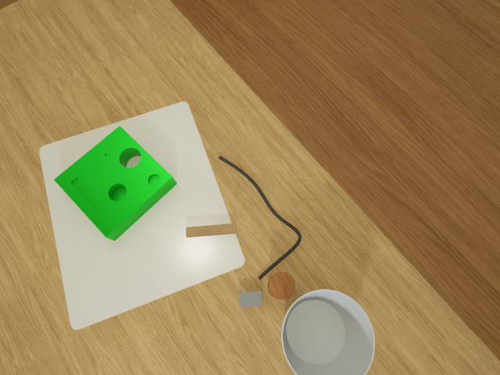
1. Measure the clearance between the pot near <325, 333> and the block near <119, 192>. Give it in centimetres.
29.0 centimetres
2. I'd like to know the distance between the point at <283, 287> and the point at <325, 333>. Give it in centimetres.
10.2 centimetres
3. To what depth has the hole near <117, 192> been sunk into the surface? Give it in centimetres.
2.0 centimetres
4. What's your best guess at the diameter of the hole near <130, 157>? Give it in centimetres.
3.9 centimetres
